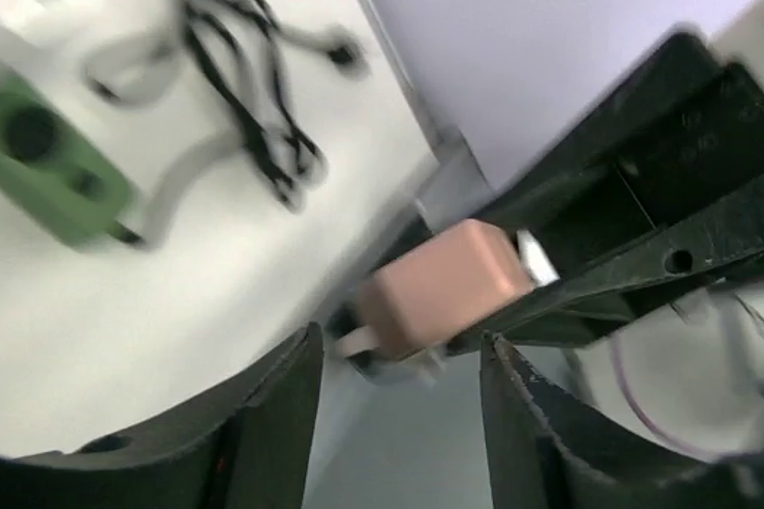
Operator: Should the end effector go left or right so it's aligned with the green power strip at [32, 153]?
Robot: Left
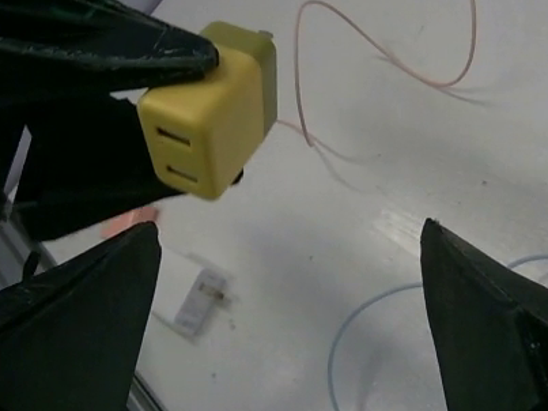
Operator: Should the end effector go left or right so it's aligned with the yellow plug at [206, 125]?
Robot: Left
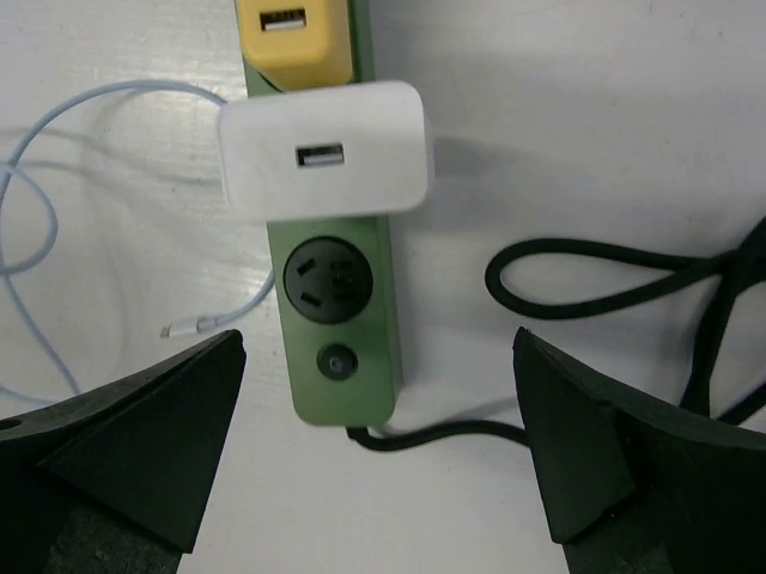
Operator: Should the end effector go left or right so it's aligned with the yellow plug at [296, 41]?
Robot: Left
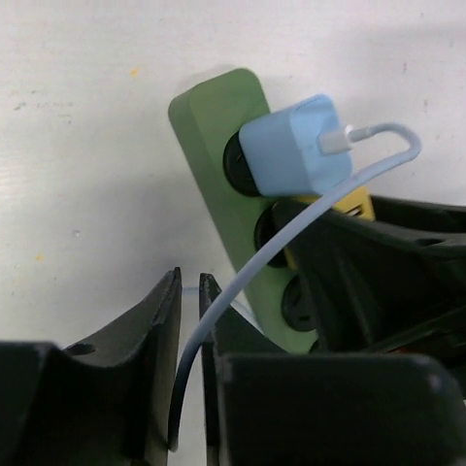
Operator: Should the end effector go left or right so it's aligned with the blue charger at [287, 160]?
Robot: Right
